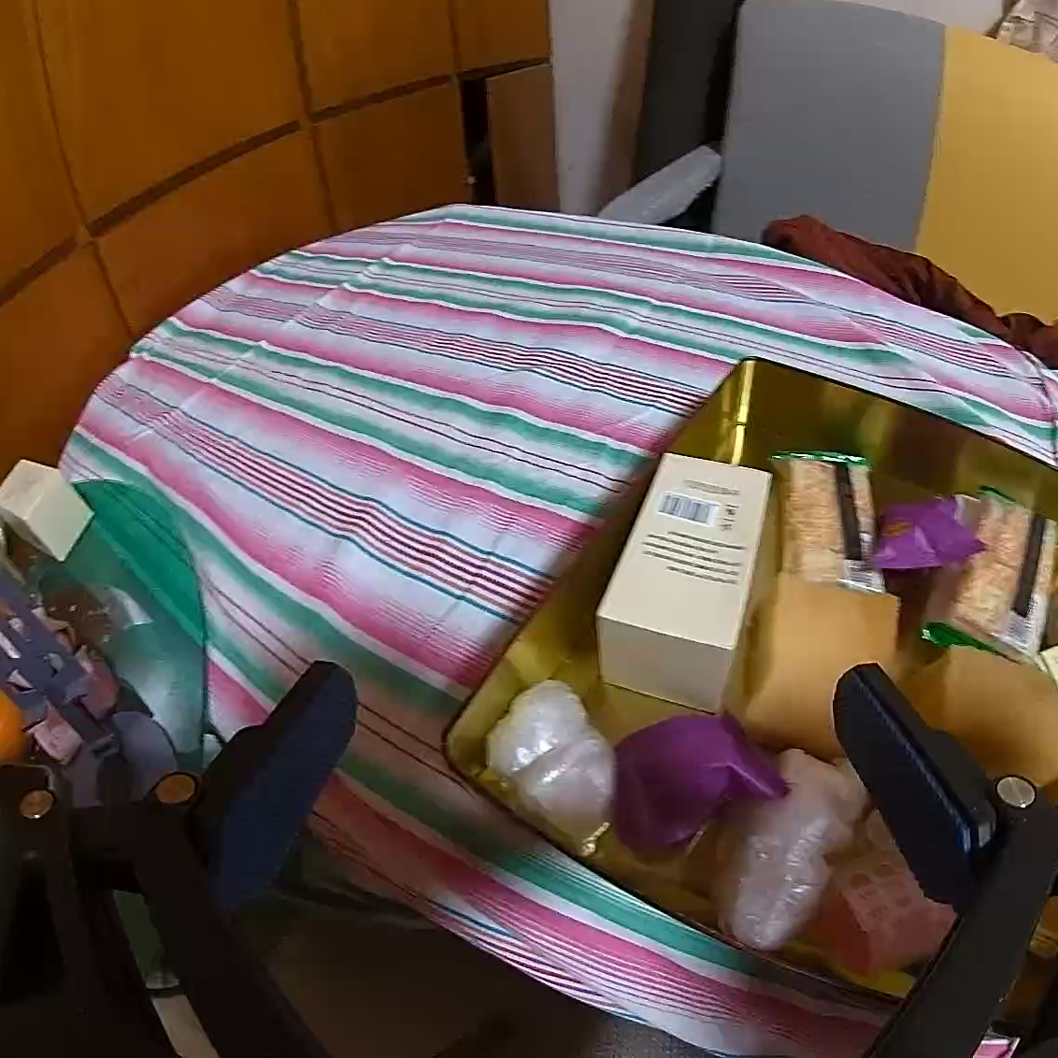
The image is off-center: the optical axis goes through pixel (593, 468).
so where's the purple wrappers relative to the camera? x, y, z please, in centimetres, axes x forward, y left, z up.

17.2, -2.9, -8.9

